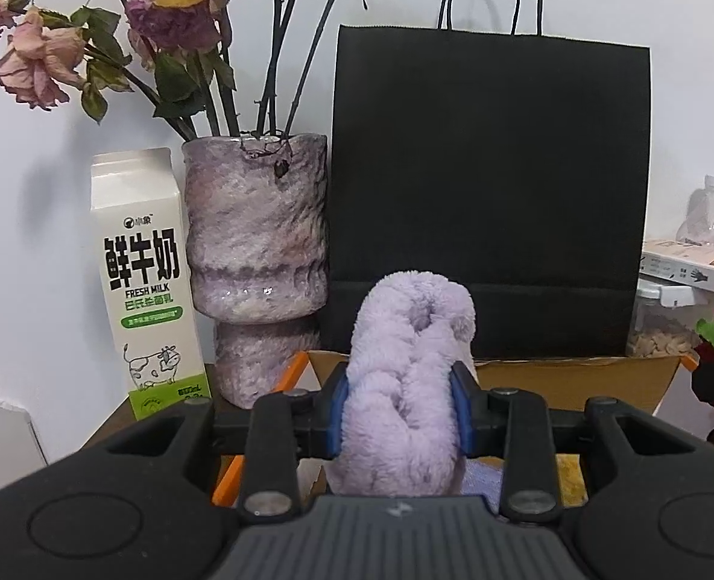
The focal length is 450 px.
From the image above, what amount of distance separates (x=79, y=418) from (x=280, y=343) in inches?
17.81

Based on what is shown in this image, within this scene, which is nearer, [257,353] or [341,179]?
[341,179]

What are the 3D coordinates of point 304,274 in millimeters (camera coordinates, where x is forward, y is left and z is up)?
(358, 42, 12)

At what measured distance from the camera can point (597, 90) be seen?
279 mm

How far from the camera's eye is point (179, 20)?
223mm

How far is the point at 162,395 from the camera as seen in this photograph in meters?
0.346

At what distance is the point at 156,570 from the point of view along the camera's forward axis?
0.148ft

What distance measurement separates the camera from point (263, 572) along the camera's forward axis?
4.8 centimetres

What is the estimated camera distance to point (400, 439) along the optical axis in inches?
4.39

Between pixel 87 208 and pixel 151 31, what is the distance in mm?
330

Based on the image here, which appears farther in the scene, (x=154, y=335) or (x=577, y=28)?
(x=577, y=28)

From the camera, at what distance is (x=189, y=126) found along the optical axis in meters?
0.334

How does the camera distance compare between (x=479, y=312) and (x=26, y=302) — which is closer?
(x=479, y=312)

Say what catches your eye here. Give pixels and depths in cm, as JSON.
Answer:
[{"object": "milk carton", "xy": [147, 276], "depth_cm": 31.8}, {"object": "black paper bag", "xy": [488, 198], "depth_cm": 32.1}, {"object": "open cardboard box", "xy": [572, 378], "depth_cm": 32.9}, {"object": "fluffy purple cloth", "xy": [409, 378], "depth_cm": 13.1}]

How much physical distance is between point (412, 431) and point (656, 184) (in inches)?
17.67

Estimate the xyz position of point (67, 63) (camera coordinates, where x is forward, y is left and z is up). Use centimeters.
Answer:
(22.9, 20.1, 14.7)

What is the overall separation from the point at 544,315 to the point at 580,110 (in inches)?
6.48

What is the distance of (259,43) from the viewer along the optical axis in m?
0.402
